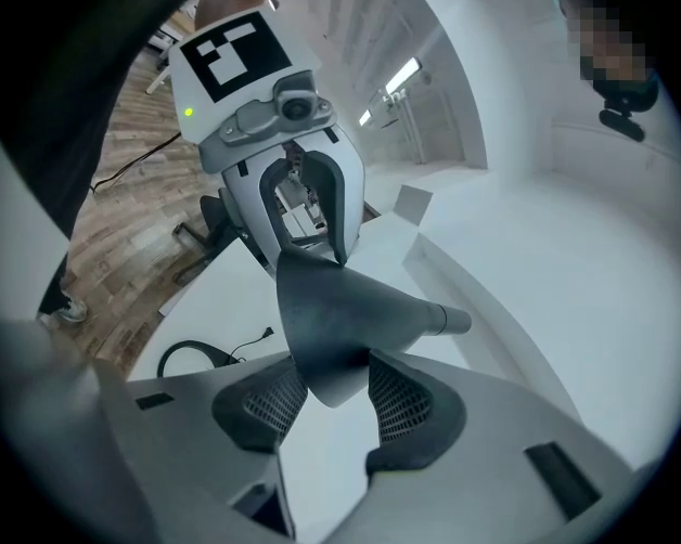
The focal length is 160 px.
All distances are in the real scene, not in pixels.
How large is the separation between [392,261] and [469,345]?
59.3 cm

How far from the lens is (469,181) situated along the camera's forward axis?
0.709 meters

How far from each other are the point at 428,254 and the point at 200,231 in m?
1.623

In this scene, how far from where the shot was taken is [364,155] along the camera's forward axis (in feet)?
16.445

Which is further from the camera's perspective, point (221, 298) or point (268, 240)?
point (221, 298)

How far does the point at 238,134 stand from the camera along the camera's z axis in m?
0.075

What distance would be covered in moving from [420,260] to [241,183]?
0.976 meters

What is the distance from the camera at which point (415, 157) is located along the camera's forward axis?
2.481 meters

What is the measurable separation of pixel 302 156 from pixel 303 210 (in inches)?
51.01

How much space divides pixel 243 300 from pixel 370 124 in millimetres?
5662

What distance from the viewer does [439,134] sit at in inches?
76.99

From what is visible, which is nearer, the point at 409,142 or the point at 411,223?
the point at 411,223

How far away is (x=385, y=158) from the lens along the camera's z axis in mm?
4323

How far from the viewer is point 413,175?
204.7 centimetres

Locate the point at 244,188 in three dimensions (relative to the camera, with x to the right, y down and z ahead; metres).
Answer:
(-0.066, -0.058, 0.096)

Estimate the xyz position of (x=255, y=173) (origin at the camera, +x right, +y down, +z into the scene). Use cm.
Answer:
(-5.9, -6.7, 9.5)

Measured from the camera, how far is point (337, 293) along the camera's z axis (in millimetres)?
106

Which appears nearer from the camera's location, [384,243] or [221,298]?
[221,298]

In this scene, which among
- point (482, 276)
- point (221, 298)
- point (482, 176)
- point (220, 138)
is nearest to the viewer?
point (220, 138)

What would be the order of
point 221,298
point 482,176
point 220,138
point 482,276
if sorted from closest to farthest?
point 220,138 → point 221,298 → point 482,276 → point 482,176

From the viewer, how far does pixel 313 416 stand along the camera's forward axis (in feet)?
1.691

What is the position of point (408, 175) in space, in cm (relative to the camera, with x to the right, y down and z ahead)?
(100.9, -144.6, 211.9)

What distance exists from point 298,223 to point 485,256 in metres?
1.300
